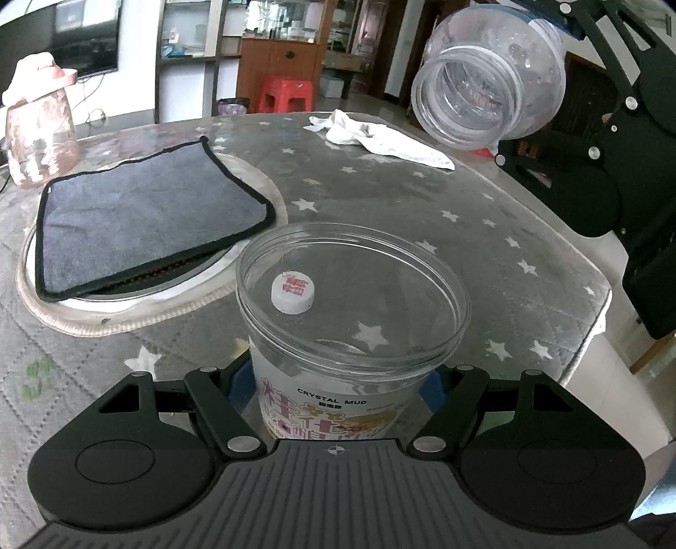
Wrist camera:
Question: What's the depth to the spot at (179, 31)?
Options: 86 centimeters | 123 centimeters
Answer: 123 centimeters

Question: Give the depth of the spot at (155, 139) relative to the camera.
Options: 21 centimeters | 11 centimeters | 41 centimeters
Answer: 41 centimeters

Question: Pick the nearer of the spot at (164, 145) and the spot at (109, 366).
Options: the spot at (164, 145) | the spot at (109, 366)
Answer: the spot at (109, 366)

Question: Pick the farther one: the spot at (287, 179) or the spot at (252, 131).
Options: the spot at (252, 131) | the spot at (287, 179)
Answer: the spot at (252, 131)

